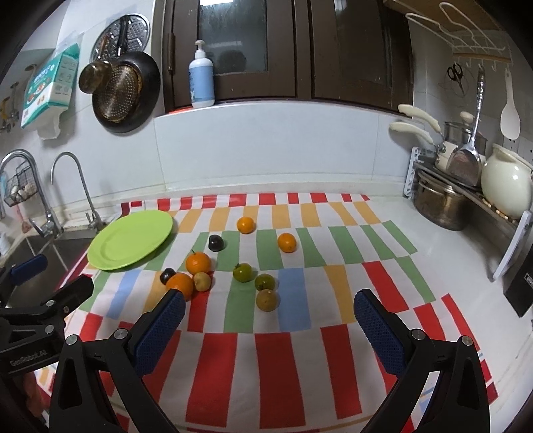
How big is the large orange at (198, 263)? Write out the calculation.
True span ≈ 3.1 cm
Edges: (198, 251), (198, 272)
Span in pixels = 272 - 251 = 21 px
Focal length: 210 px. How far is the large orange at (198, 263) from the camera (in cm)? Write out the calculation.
Depth = focal length · true span / span in pixels = 210 · 3.1 / 21 = 31.0 cm
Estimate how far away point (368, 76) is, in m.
0.420
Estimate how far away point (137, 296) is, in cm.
25.7
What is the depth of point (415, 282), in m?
0.265
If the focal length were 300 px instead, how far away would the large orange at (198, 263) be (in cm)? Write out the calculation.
Depth = focal length · true span / span in pixels = 300 · 3.1 / 21 = 44.3 cm
